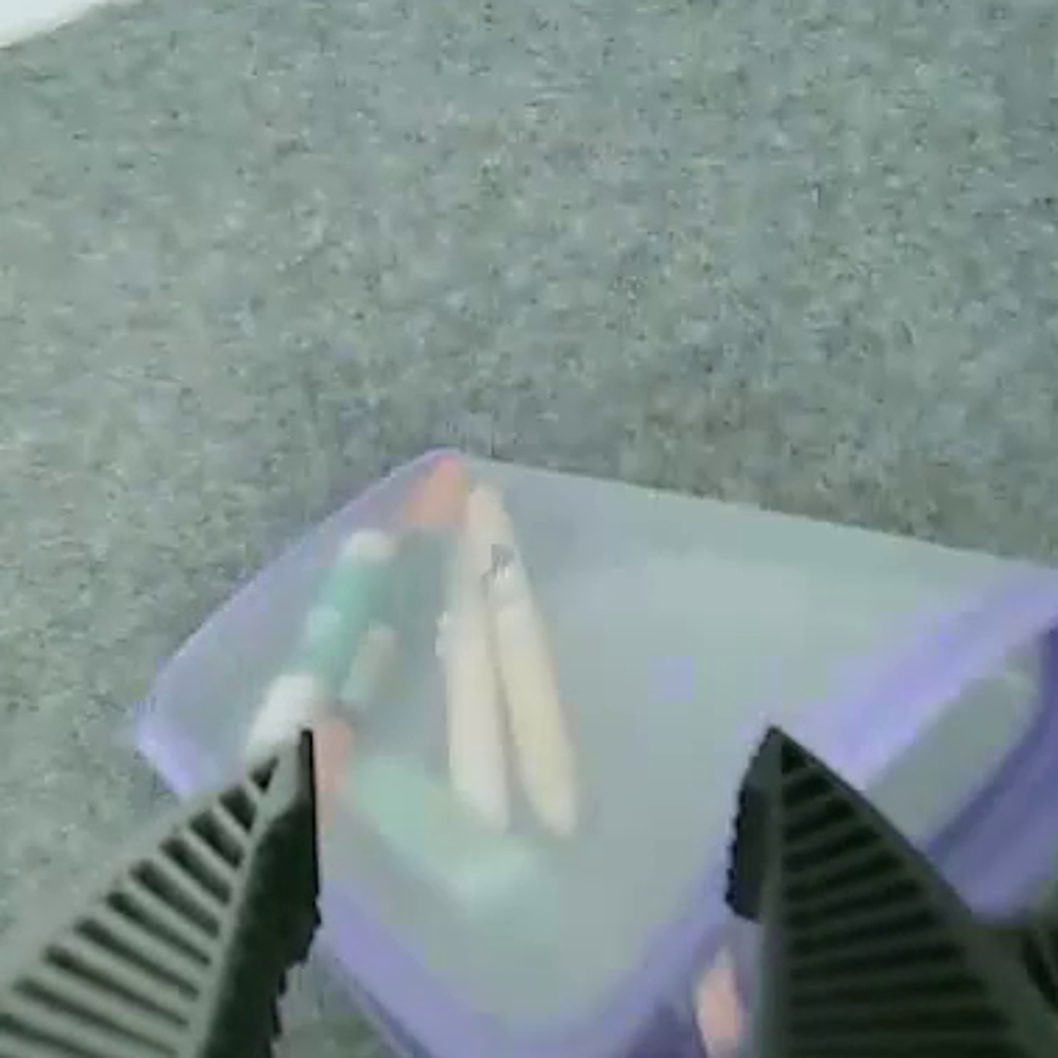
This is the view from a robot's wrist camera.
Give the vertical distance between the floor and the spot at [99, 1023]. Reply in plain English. Measured up from the floor, the spot at [99, 1023] is at 0.230 meters.
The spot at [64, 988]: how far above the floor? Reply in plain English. Measured up from the floor, the spot at [64, 988] is at 0.228 meters.
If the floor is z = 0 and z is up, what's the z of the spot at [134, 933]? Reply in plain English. Relative to the floor, the height of the spot at [134, 933] is 0.223 meters.
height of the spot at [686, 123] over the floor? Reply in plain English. The spot at [686, 123] is 0.000 meters above the floor.
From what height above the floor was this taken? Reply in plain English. The camera is 0.324 meters above the floor.
